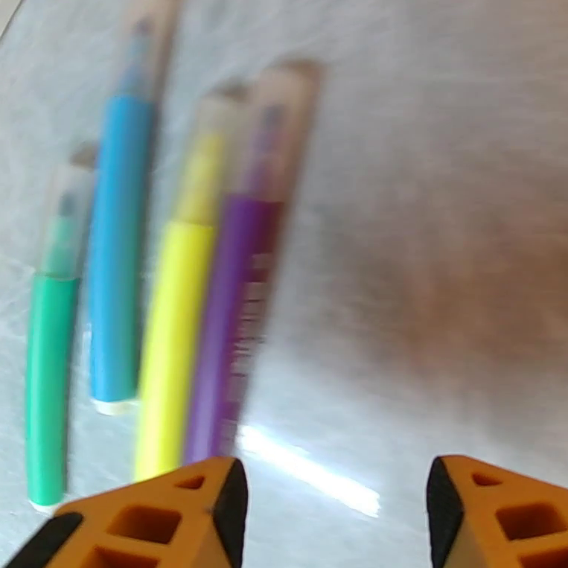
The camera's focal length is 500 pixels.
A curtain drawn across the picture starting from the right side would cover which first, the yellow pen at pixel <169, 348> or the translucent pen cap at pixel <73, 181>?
The yellow pen.

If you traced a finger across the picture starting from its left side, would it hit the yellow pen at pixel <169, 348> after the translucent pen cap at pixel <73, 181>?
Yes.

